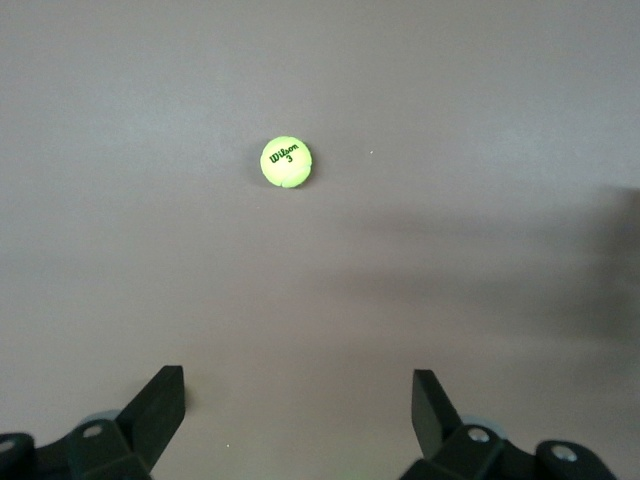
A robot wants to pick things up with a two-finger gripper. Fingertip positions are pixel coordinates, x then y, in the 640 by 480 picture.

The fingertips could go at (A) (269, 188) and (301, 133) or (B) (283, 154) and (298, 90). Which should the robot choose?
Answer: A

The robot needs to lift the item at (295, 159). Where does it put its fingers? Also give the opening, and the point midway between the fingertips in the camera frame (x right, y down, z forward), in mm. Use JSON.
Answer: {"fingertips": [[277, 192], [296, 131]], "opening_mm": 87, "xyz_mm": [-50, -113, 535]}

